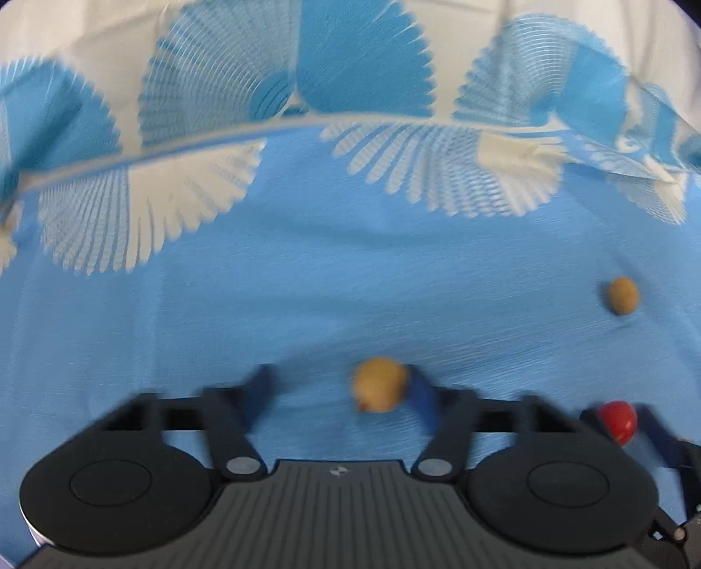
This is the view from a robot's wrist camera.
Q: In the actual world, the tan fruit near (379, 384) is how far from the blue fan-patterned cloth near (333, 280)? (in inches)
A: Looks like 2.8 inches.
Q: Checking: how far is the tan fruit near (379, 384) from my camera right now? (in inches)
A: Around 5.4 inches.
Q: Estimate how far from the lens the blue fan-patterned cloth near (333, 280) is. (in inches)
A: Looks like 7.4 inches.
Q: Which one is deeper in the image, pixel (66, 230) or pixel (98, 409)?
A: The more distant is pixel (66, 230).
